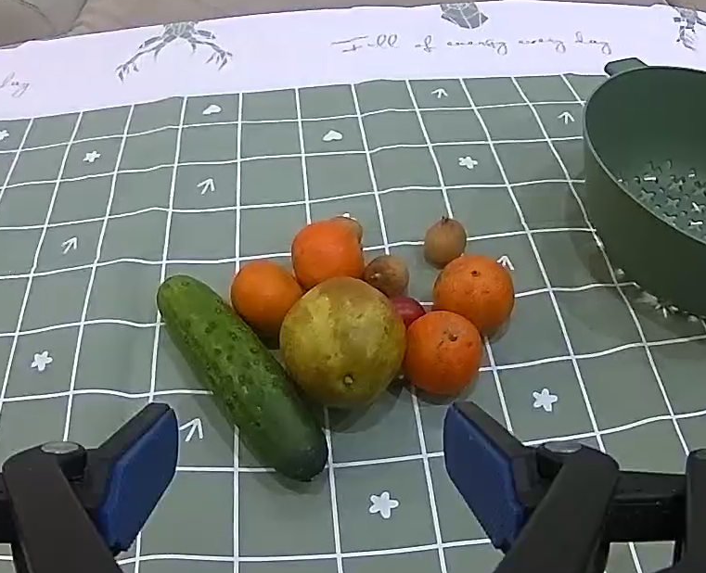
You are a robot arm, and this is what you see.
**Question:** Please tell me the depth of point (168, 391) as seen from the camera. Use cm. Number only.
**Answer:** 36.9

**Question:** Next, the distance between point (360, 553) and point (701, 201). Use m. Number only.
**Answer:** 0.357

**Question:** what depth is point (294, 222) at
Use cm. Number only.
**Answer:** 45.7

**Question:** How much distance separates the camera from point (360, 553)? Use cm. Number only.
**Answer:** 30.8

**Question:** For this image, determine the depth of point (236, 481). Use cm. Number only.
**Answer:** 33.2

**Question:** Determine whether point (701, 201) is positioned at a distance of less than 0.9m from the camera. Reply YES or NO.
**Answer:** YES

